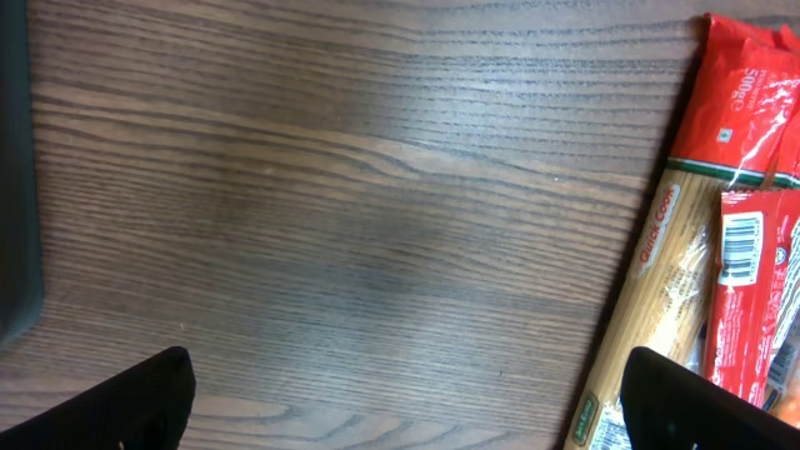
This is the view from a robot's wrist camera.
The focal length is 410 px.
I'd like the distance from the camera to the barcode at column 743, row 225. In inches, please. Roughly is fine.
7

